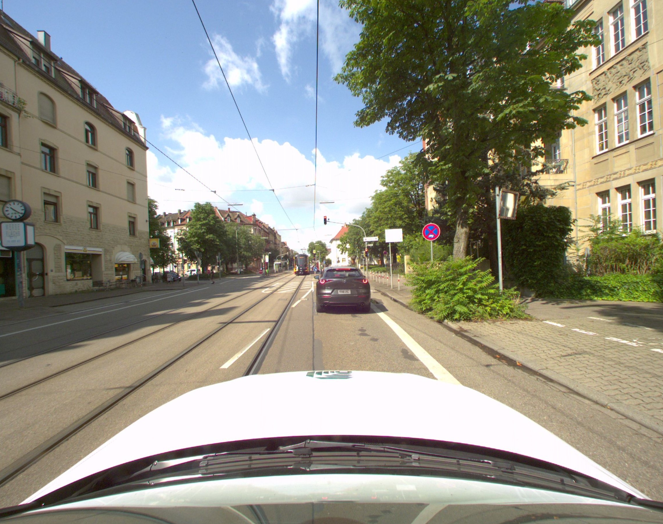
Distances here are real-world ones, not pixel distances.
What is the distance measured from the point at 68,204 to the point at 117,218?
211 inches

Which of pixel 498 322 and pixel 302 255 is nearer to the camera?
pixel 498 322

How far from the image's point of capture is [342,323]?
7.55 meters

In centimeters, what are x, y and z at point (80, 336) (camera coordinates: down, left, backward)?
(186, 635, -689)

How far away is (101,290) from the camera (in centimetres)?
2311

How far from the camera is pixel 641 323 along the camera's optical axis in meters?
5.83

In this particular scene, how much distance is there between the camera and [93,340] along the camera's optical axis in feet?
20.7

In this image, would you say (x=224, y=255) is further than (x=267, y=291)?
Yes

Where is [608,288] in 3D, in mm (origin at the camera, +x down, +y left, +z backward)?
(838, -8864, -9187)

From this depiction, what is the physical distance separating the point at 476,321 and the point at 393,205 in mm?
28263

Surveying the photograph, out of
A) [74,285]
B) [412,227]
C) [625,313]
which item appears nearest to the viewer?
[625,313]

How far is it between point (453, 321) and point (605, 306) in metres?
4.36

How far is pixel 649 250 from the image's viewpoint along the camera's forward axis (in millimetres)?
11276

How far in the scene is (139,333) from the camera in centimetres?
681

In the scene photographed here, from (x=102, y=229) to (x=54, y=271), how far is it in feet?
19.8

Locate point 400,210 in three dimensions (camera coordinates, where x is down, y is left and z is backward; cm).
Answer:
(-691, -927, -3816)

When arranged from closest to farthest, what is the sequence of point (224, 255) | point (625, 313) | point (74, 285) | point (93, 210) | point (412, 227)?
point (625, 313) → point (74, 285) → point (93, 210) → point (412, 227) → point (224, 255)

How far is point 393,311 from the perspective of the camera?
9309 mm

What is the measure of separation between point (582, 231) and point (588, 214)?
2.93 feet

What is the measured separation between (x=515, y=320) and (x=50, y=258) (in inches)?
1055

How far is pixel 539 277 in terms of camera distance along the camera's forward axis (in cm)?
981

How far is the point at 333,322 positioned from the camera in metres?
8.30

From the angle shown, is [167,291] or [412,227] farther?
[412,227]
